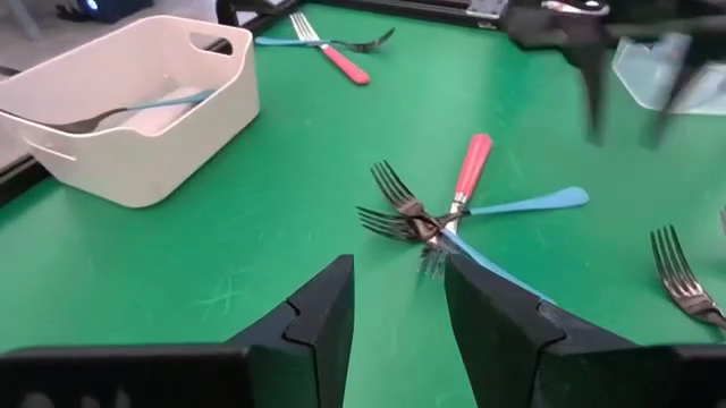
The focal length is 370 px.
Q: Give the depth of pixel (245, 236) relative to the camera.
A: ~29.0 cm
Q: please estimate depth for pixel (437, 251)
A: ~27.6 cm
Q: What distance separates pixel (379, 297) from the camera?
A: ~25.2 cm
